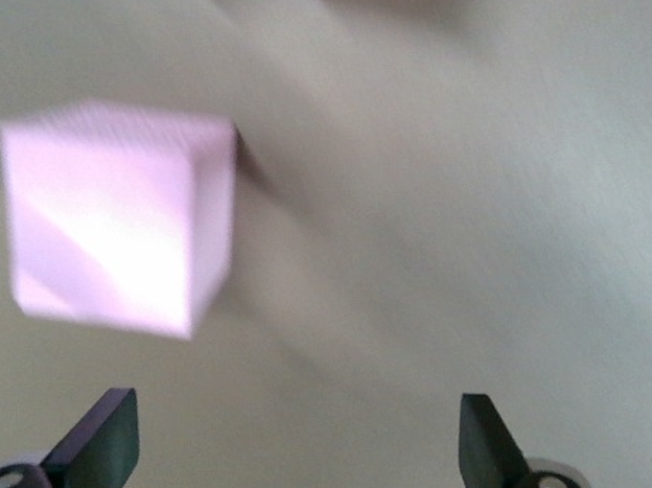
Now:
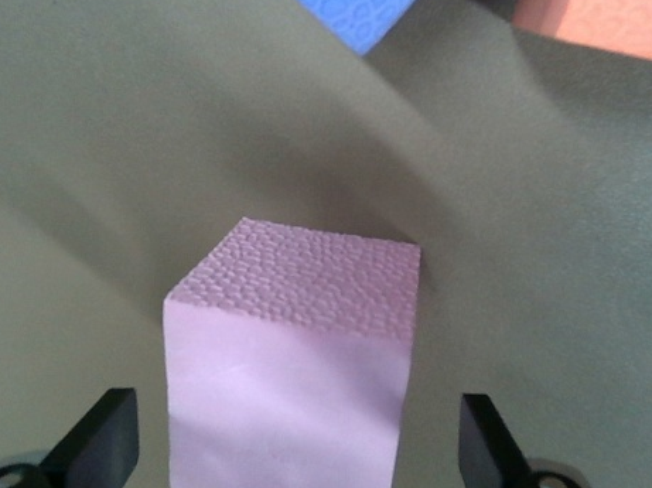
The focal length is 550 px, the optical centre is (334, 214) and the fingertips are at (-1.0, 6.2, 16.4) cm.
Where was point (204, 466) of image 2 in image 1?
[43, 273]
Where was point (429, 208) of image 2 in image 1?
[235, 90]
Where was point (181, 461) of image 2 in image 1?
[24, 271]
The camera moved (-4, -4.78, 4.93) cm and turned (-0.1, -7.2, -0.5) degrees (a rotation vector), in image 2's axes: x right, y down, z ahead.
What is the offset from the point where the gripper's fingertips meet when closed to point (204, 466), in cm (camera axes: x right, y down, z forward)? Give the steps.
Match in image 1: (43, 273)
Lens distortion: small
Without the rotation = (43, 273) rotated by (0.1, 7.2, 0.5) degrees = (126, 267)
Parallax in y = 267 - 466 = -199 px
Pixels from centre = 267 - 214 = 53 px
Depth = (focal length · move down - pixels from centre · move ahead) / parallax = (550 · (-4.78) - 53 · 4.93) / (-199) = (-2629 - 261.29) / (-199) = -2890.29 / (-199) = 14.5 cm
Right of the camera = (x - centre x) · depth / focal length = (204 - 334) · 14.5 / 550 = -3.4 cm
Down from the camera = (y - centre y) · depth / focal length = (466 - 214) · 14.5 / 550 = 6.6 cm
Offset = (right, down, depth) - fingertips = (-3.4, 6.6, 14.5) - (-1.0, 6.2, 16.4) = (-2.4, 0.4, -1.9) cm
Between the fingers? maybe
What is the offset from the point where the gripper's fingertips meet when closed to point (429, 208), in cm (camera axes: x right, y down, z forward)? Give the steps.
Match in image 1: (235, 90)
Lens distortion: small
Without the rotation = (235, 90) rotated by (0.1, 7.2, 0.5) degrees = (306, 90)
Parallax in x = 306 - 429 = -123 px
Pixels from centre = 306 - 334 = -28 px
Depth = (focal length · move right - pixels from centre · move ahead) / parallax = (550 · (-4) - (-28) · 4.93) / (-123) = (-2200 - (-138.04)) / (-123) = -2061.96 / (-123) = 16.8 cm
Right of the camera = (x - centre x) · depth / focal length = (429 - 334) · 16.8 / 550 = 2.9 cm
Down from the camera = (y - centre y) · depth / focal length = (208 - 214) · 16.8 / 550 = -0.2 cm
Offset = (right, down, depth) - fingertips = (2.9, -0.2, 16.8) - (-1.0, 6.2, 16.4) = (3.9, -6.4, 0.4) cm
Between the fingers? no
